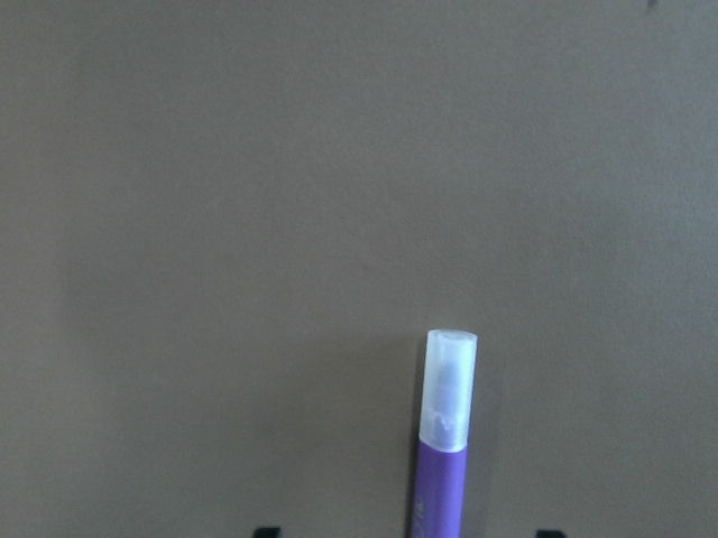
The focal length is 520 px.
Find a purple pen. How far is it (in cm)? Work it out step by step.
Pixel: (450, 348)
Endpoints: (419, 432), (466, 436)
Span in the image = √((466 − 419)² + (436 − 432)²) = 47 px
Physical span ≈ 1.5 cm
Depth = focal length × physical span ÷ span in the image = 520 × 1.5 ÷ 47 = 16.6 cm
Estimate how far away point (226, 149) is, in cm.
16.3
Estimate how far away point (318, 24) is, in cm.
15.9
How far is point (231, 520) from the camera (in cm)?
17.7
